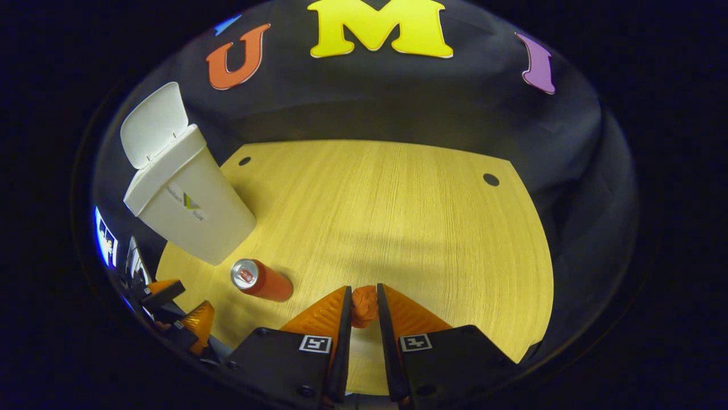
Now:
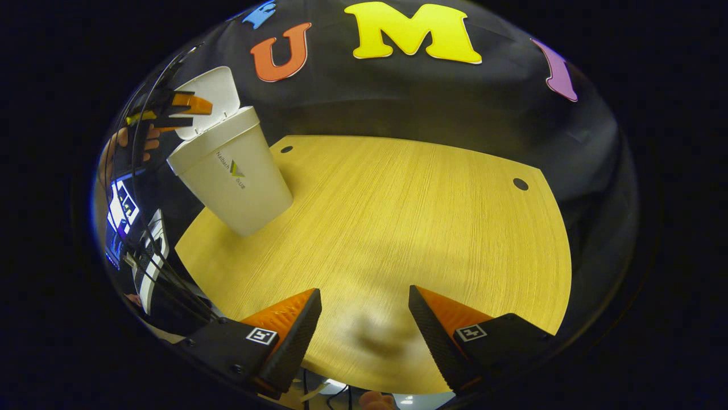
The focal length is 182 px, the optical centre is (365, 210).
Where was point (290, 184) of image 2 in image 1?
[250, 203]
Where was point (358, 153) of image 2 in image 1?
[318, 160]
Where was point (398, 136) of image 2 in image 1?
[359, 138]
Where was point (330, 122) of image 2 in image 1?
[286, 127]
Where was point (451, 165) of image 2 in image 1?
[417, 166]
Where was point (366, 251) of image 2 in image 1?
[340, 271]
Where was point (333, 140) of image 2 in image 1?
[291, 146]
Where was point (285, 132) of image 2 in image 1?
[242, 142]
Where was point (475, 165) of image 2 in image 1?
[443, 163]
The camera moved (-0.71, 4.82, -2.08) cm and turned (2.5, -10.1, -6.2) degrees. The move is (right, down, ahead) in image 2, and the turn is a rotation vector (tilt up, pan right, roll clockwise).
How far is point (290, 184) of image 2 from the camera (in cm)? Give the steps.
Same point in image 1: (250, 203)
Lens distortion: too large to triangulate
Estimated depth ≈ 48.5 cm
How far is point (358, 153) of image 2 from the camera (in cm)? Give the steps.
Same point in image 1: (318, 160)
Lens distortion: too large to triangulate
Estimated depth ≈ 54.9 cm
